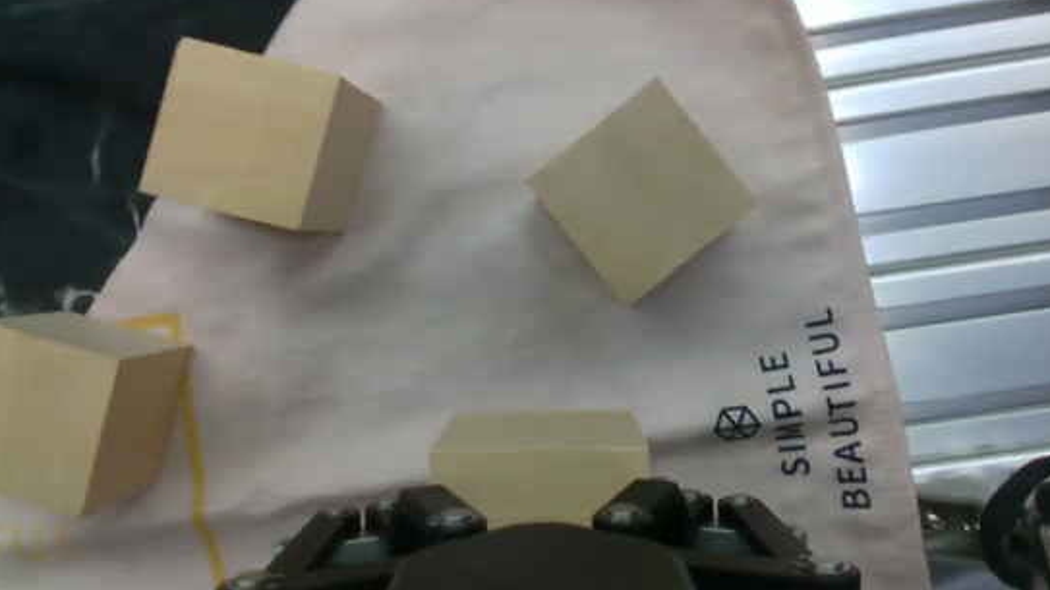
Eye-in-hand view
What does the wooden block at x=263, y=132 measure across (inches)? 3.1 inches
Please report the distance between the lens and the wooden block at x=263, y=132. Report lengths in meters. 0.314 meters
